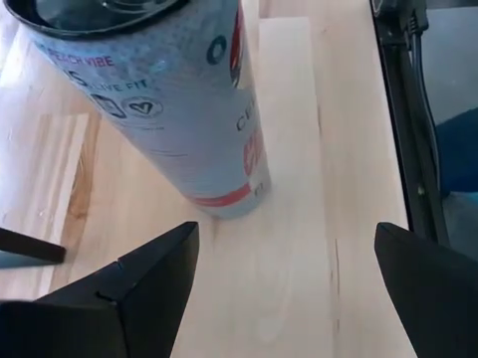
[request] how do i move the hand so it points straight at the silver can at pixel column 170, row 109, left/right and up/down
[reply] Left by 37 millimeters / up by 43 millimeters
